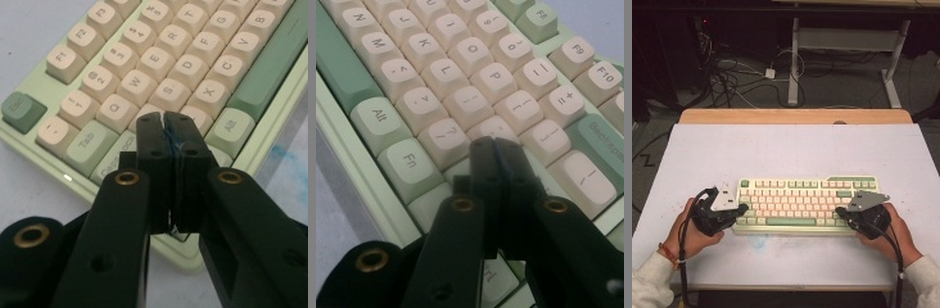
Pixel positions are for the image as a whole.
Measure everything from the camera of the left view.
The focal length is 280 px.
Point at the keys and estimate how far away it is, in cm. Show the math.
Pixel: (158, 90)
Endpoints: (158, 88), (183, 105)
Size in pixels = √((183 − 158)² + (105 − 88)²) = 30 px
True size ≈ 1.6 cm
Depth = focal length × true size ÷ size in pixels = 280 × 1.6 ÷ 30 = 14.9 cm
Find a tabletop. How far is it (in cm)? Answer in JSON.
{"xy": [299, 173], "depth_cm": 14.9}
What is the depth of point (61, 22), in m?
0.229
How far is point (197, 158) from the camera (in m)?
0.082
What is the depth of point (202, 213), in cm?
8.6
